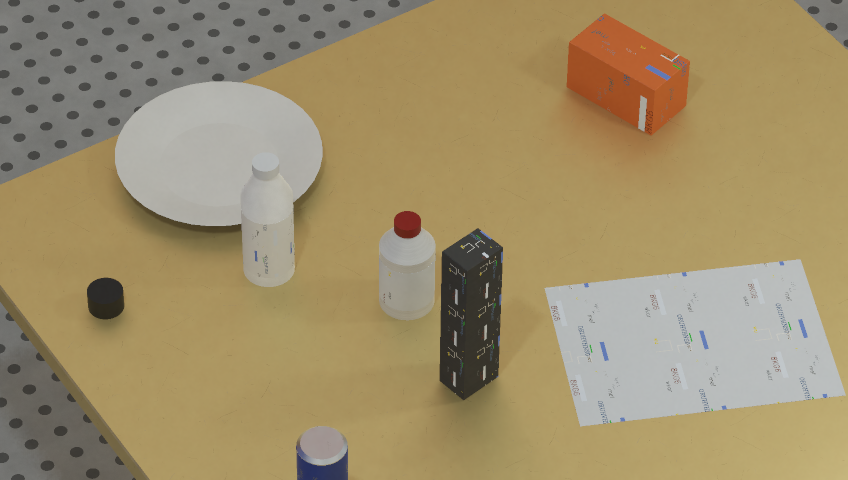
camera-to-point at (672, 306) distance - 3.8 metres.
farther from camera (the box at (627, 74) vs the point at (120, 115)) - The point at (120, 115).
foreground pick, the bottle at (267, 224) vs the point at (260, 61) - The bottle at (267, 224).
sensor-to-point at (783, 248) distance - 3.9 metres.
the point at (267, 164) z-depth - 3.7 metres.
